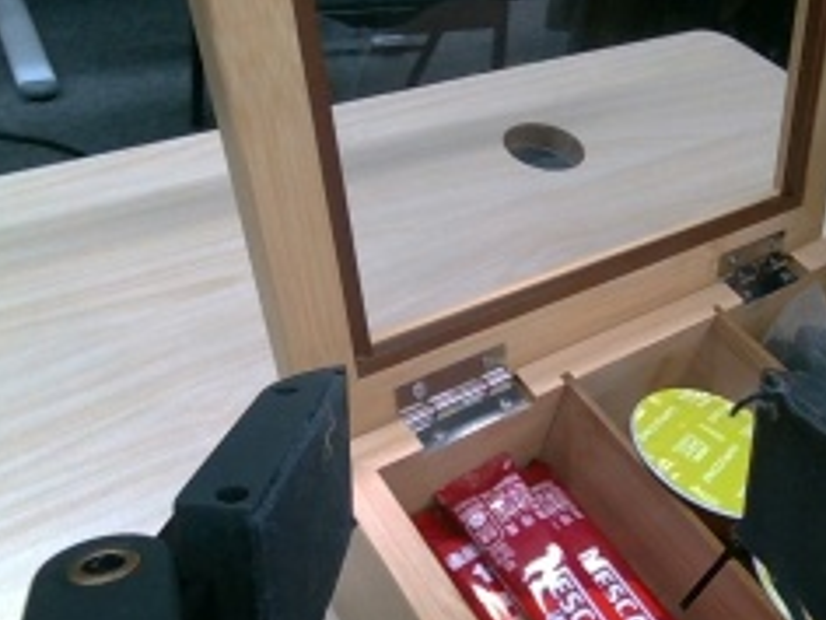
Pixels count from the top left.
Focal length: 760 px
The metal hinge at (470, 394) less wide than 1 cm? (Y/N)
N

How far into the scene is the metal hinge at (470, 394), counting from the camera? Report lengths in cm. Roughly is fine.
22 cm

